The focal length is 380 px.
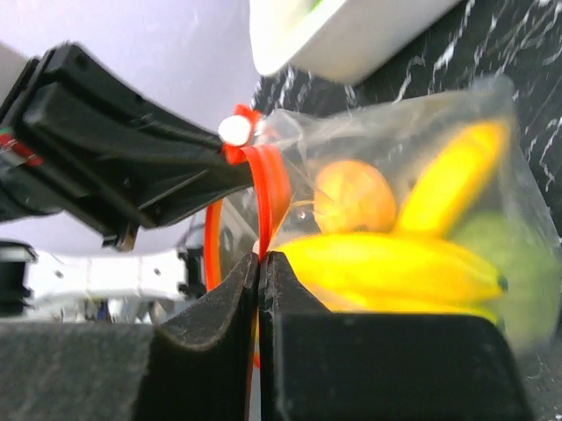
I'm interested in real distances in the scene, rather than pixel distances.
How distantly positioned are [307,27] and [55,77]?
28.2 centimetres

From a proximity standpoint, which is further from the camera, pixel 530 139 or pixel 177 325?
pixel 530 139

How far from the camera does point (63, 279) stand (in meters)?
0.48

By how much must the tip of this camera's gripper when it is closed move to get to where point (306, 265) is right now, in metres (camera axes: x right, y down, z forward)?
(0.023, 0.014, 0.079)

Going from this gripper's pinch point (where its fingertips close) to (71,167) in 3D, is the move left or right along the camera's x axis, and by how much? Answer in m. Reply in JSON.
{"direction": "left", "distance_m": 0.096}

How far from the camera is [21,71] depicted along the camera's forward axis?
0.18 m

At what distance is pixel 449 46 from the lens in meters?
0.42

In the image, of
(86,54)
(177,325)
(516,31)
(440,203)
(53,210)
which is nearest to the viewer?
(177,325)

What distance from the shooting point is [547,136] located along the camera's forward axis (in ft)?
1.09

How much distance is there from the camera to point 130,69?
0.67 meters

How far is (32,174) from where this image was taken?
0.18 m

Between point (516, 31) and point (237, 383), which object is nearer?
point (237, 383)

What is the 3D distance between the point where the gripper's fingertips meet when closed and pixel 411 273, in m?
0.11

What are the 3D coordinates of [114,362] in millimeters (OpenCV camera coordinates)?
(-14, 13, 33)

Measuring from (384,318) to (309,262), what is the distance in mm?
194

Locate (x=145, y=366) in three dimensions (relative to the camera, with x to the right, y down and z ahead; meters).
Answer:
(-0.013, 0.014, 0.035)

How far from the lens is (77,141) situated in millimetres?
176

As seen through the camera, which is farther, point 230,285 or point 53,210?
point 53,210

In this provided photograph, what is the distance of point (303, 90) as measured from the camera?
0.63m

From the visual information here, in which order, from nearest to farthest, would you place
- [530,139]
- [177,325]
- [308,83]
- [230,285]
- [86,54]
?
[177,325]
[230,285]
[86,54]
[530,139]
[308,83]

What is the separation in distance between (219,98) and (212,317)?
73.9cm

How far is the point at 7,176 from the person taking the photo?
0.650 feet

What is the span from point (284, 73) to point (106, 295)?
0.46 m

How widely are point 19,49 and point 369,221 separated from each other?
24.64 inches

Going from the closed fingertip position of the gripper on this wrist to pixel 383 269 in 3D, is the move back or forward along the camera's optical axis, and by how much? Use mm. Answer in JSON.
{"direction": "forward", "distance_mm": 72}

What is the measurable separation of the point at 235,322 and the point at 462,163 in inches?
8.32

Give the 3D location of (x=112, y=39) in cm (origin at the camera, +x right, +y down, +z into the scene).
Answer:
(-28.2, -28.8, 63.7)
